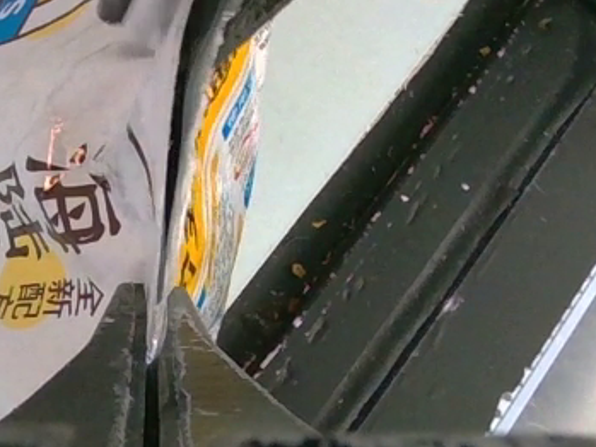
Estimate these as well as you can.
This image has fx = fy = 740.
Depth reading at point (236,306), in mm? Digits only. 402
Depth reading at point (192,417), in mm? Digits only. 80
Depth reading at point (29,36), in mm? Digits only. 173
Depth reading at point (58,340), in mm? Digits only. 164
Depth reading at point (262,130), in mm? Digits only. 422
